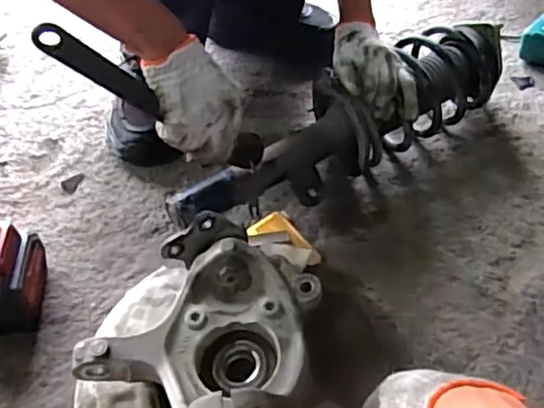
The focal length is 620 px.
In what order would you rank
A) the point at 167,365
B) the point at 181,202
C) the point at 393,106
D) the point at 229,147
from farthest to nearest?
the point at 393,106 > the point at 181,202 > the point at 229,147 > the point at 167,365

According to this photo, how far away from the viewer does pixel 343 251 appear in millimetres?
817

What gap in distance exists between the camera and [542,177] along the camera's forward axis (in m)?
0.882

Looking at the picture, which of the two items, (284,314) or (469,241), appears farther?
(469,241)

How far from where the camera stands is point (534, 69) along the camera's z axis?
1.036m

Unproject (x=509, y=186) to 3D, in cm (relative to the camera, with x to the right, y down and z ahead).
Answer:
(34.8, -2.5, 87.5)

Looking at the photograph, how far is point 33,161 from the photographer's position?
3.191ft

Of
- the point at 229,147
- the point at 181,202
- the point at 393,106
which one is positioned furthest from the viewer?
the point at 393,106

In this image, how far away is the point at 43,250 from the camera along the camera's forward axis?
0.834m

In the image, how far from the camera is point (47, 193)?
0.929 m

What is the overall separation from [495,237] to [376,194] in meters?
0.176

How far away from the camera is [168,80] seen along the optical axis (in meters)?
0.613

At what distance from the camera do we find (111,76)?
1.967ft

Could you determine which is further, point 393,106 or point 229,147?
point 393,106

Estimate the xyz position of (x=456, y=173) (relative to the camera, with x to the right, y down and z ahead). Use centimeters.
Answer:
(27.7, -4.6, 90.2)

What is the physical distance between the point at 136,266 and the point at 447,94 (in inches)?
19.23

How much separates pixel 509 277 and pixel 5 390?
614 millimetres

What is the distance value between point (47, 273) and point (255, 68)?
48.9 cm

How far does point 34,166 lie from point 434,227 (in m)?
0.601

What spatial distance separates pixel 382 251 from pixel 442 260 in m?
0.080

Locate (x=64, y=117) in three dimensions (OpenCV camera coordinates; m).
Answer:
(-0.329, -0.139, 1.022)

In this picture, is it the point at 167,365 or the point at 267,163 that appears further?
the point at 267,163

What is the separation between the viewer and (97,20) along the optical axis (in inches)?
23.22
